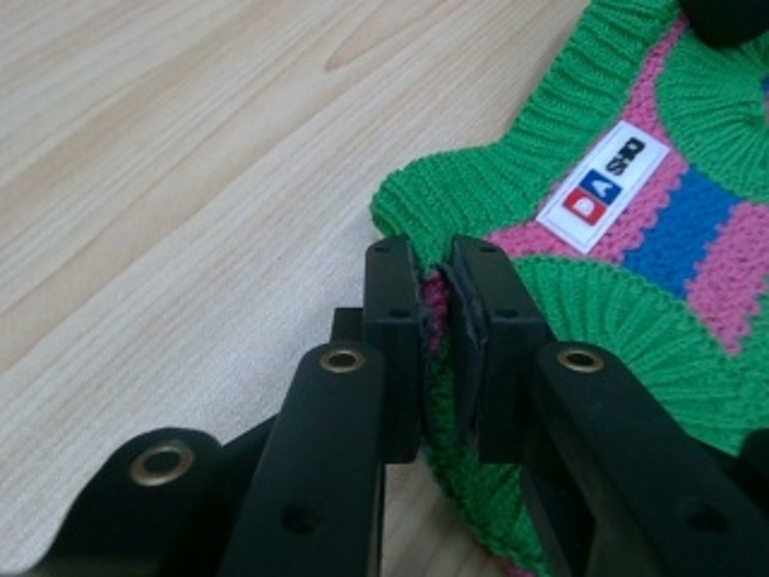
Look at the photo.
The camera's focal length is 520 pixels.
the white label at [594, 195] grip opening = 1.3 centimetres
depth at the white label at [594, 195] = 11.2 centimetres
